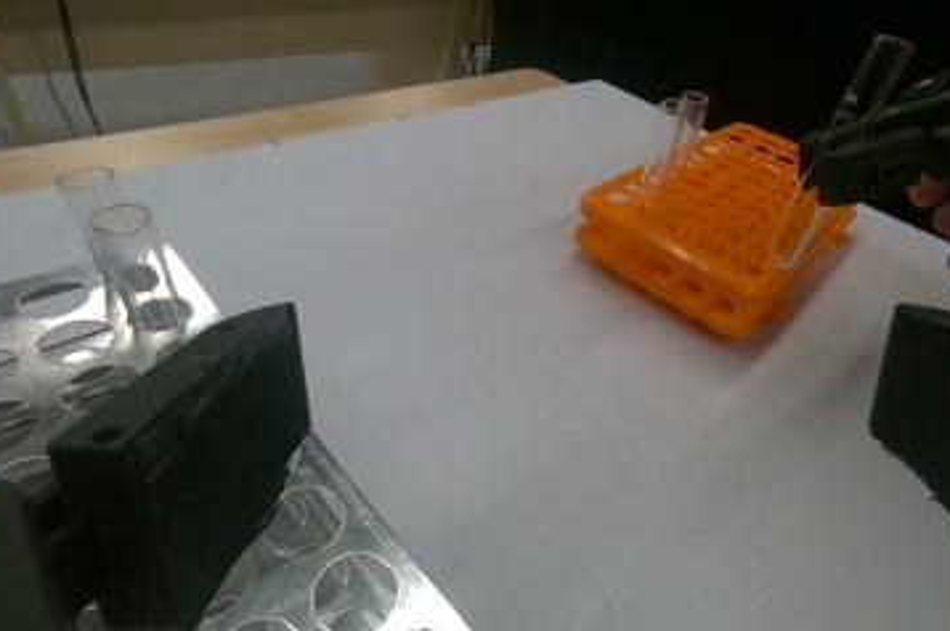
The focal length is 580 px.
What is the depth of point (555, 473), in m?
0.250
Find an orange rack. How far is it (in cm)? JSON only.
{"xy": [683, 239], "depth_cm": 32.9}
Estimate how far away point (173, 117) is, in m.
1.810
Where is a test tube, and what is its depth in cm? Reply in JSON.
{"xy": [128, 237], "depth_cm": 15.7}
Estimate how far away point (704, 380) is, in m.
0.311
